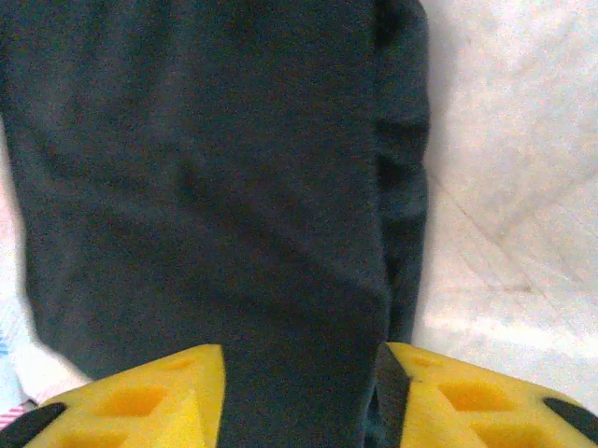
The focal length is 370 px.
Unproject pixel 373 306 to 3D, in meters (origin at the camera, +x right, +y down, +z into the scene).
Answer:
(0.027, 0.028, 0.127)

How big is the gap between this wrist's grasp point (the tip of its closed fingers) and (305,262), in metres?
0.049

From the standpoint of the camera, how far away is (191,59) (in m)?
0.143

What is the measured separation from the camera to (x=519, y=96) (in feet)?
0.312

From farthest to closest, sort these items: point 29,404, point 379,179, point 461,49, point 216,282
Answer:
point 29,404, point 216,282, point 379,179, point 461,49

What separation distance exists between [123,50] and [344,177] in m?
0.122

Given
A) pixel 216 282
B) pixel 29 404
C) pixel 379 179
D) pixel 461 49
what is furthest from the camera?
pixel 29 404

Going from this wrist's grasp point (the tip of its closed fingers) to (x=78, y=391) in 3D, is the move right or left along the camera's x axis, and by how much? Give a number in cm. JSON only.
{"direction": "left", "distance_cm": 4.2}

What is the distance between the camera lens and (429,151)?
0.112 metres

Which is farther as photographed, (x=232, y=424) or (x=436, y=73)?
(x=232, y=424)

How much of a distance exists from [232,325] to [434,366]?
10.2cm

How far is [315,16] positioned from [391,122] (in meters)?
0.041

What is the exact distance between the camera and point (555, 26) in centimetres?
8.7

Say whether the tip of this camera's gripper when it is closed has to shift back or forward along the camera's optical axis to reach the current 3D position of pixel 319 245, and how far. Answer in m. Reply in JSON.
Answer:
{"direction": "forward", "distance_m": 0.039}

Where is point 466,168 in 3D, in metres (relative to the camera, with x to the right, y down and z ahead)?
(0.051, -0.017, 0.108)

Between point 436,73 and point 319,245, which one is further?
point 319,245

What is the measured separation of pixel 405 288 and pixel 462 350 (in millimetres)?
29

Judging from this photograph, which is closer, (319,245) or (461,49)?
(461,49)

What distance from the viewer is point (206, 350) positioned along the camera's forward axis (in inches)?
3.33

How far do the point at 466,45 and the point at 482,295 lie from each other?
2.93 inches

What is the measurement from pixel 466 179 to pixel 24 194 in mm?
255

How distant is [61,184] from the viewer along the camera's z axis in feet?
0.683

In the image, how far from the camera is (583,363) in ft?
0.345

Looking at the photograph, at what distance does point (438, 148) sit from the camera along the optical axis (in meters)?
0.110

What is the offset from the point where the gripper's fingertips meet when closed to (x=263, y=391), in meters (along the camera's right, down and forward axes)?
(-0.015, 0.037, 0.066)

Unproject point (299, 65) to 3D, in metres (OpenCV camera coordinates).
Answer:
(0.002, -0.053, 0.122)

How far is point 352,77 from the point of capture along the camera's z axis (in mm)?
110
